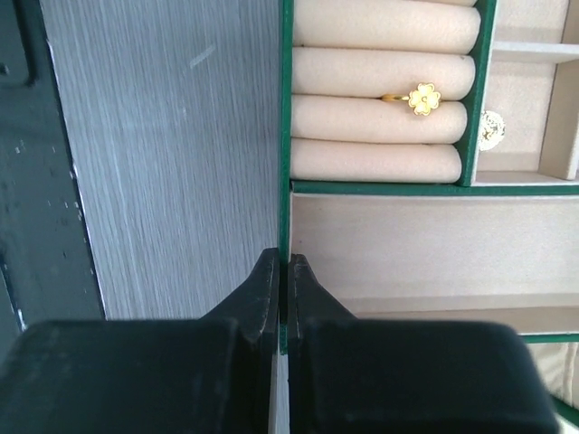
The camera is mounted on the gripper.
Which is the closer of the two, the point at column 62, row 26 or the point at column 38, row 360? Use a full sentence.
Of the point at column 38, row 360 and the point at column 62, row 26, the one nearer the lens is the point at column 38, row 360.
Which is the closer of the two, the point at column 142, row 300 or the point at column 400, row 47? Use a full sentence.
Of the point at column 400, row 47 and the point at column 142, row 300, the one nearer the lens is the point at column 400, row 47.
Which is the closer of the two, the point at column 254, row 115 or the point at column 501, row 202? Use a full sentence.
Of the point at column 501, row 202 and the point at column 254, row 115, the one nearer the lens is the point at column 501, row 202.
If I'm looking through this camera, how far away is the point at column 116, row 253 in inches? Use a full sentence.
The distance between the lens and the point at column 116, row 253 is 11.1 inches.
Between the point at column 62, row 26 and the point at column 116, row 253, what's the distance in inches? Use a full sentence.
From the point at column 62, row 26 to the point at column 116, row 253 it is 6.5 inches.
